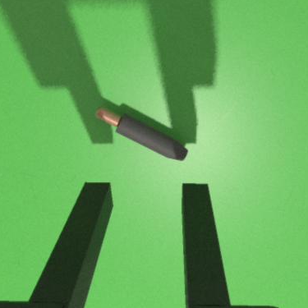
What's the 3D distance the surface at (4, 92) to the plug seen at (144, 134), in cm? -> 6.4
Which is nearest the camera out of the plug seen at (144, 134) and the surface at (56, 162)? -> plug seen at (144, 134)
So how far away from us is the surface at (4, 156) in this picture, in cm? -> 14.1
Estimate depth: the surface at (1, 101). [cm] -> 12.5
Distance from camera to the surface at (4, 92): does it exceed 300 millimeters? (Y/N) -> N
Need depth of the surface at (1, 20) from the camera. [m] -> 0.107
